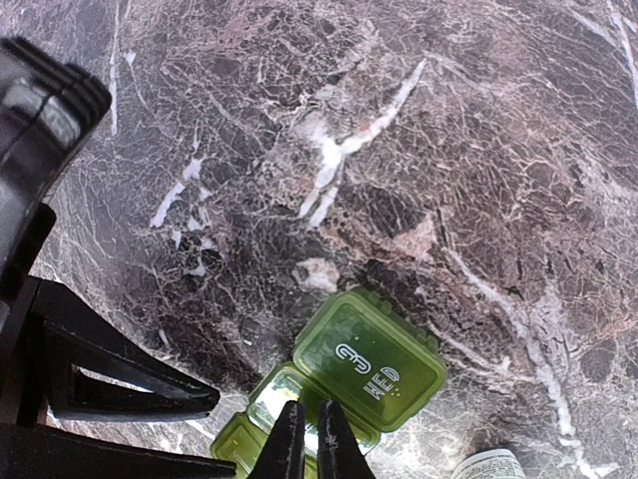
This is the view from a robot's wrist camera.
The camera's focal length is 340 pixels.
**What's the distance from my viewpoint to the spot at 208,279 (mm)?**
134

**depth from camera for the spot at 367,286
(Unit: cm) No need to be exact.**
11

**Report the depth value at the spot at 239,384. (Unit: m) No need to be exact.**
0.13

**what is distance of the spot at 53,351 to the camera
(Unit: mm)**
90

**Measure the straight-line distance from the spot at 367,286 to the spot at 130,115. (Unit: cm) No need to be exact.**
13

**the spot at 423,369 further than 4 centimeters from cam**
yes

